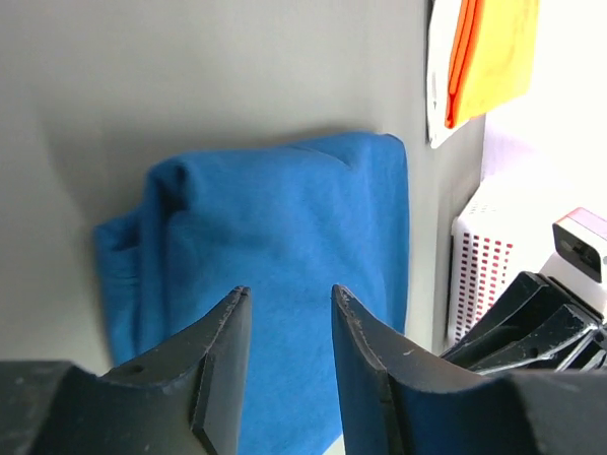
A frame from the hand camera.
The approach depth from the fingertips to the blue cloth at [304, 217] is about six centimetres.
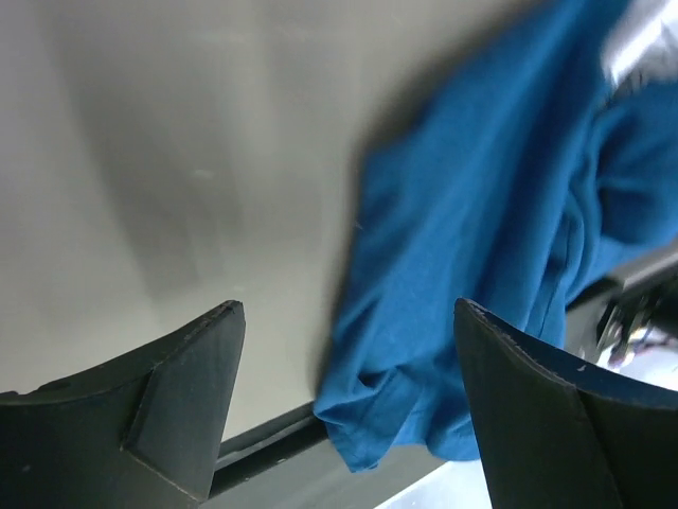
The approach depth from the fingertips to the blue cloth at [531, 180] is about nine centimetres.
